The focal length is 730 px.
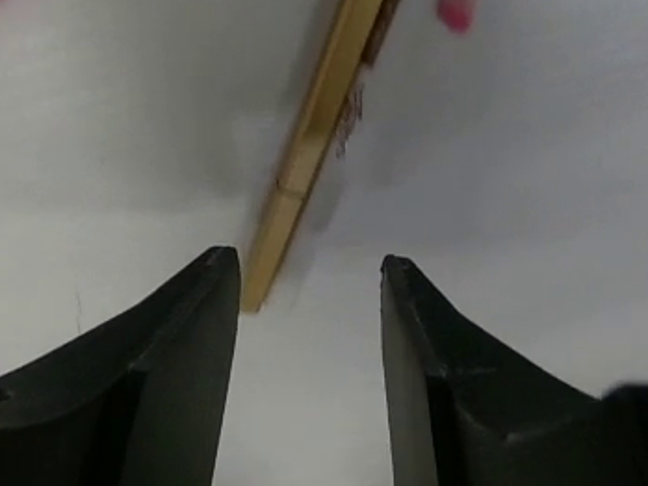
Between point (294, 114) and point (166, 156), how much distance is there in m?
0.028

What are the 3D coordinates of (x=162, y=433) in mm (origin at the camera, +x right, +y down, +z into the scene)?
(-21, 24, 95)

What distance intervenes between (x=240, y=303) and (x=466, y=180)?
61mm

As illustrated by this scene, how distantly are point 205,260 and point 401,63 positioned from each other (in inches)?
2.11

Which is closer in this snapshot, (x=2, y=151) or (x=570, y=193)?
(x=2, y=151)

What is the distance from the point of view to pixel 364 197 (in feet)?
0.534

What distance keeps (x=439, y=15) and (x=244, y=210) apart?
60mm

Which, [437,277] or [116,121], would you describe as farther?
[437,277]

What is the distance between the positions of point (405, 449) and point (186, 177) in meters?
0.079

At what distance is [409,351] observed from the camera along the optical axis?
0.097m

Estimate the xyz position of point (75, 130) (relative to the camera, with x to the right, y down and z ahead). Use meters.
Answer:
(-0.049, -0.022, 0.142)

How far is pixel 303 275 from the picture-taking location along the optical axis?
178 mm

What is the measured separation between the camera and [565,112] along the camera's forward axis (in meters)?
0.152

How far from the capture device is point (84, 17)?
0.126 m

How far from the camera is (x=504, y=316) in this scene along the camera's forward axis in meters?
0.198

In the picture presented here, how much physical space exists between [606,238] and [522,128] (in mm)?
45

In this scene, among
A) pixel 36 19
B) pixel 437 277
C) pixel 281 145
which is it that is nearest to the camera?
pixel 36 19

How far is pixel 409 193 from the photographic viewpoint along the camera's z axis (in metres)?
0.163

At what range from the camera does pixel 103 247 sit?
0.541ft

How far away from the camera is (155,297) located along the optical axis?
117 millimetres

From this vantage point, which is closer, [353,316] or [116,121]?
[116,121]

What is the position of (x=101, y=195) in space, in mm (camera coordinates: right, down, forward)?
(-47, -10, 155)

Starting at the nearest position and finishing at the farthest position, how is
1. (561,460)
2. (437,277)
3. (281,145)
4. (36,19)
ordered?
(561,460)
(36,19)
(281,145)
(437,277)
